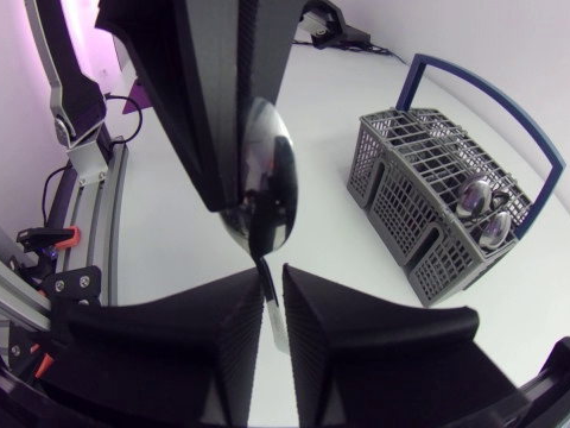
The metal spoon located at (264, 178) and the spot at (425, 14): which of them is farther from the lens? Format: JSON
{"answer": "spot at (425, 14)"}
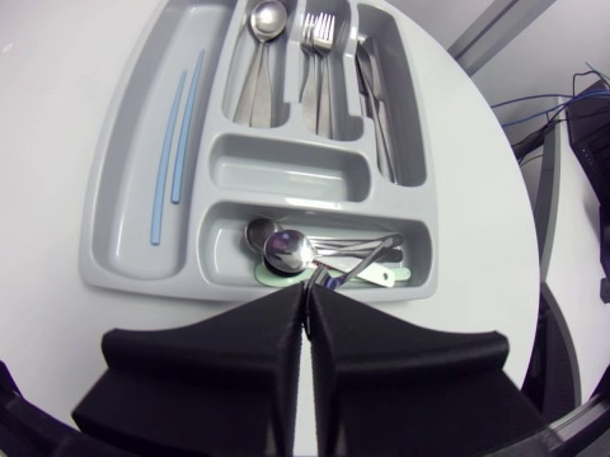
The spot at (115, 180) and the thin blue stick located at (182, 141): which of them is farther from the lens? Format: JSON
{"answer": "thin blue stick located at (182, 141)"}
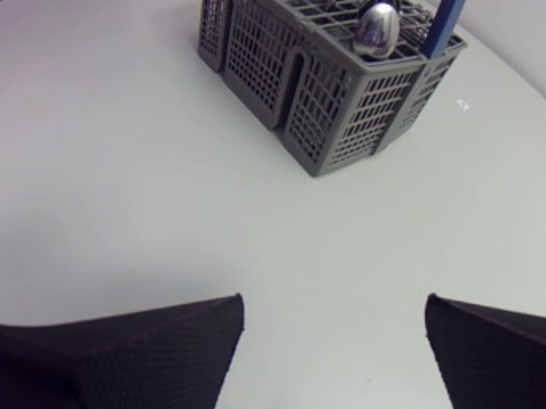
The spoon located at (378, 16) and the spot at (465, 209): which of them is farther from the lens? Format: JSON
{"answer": "spot at (465, 209)"}
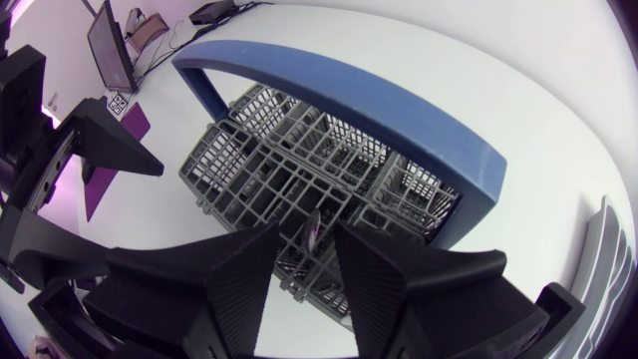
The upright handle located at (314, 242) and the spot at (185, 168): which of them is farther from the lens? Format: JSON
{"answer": "spot at (185, 168)"}
